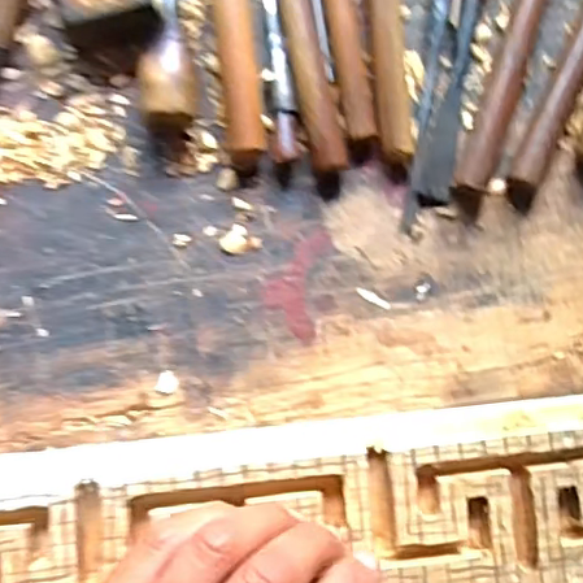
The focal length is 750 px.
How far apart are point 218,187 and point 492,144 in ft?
0.454

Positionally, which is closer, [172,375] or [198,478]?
[198,478]

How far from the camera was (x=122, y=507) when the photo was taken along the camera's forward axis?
329 mm

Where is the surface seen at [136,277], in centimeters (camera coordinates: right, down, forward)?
(-7.4, -0.7, 36.6)

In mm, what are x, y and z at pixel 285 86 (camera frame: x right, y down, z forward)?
(-3, -102, 367)

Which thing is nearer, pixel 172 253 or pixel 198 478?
pixel 198 478

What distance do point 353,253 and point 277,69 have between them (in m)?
0.100

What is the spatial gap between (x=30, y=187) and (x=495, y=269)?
232 millimetres

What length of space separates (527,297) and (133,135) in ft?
0.703

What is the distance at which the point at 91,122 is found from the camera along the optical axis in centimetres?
37.0

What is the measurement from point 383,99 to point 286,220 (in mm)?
78

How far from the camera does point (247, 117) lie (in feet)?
1.181

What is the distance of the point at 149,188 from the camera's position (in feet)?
1.211

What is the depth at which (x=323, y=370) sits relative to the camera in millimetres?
366

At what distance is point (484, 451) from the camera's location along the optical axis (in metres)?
0.336

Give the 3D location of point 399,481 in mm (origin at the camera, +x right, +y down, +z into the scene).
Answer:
(48, 84, 335)

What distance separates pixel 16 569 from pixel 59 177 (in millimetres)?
176

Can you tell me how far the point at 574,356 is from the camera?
1.228 ft

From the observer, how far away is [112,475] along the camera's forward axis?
1.089ft

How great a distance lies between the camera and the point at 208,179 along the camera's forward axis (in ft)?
1.215
